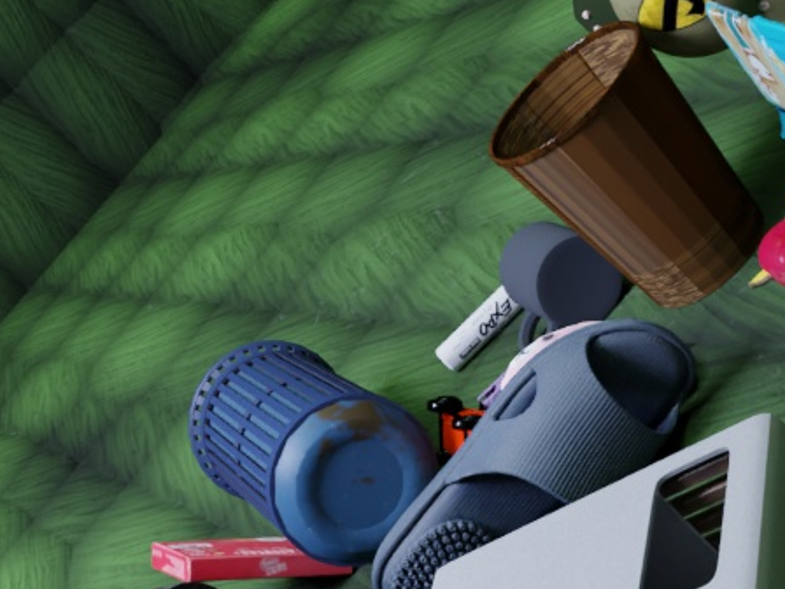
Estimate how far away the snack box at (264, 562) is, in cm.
123.8
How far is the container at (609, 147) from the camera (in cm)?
113.2
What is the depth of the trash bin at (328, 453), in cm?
125.3
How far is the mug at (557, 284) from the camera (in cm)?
124.0
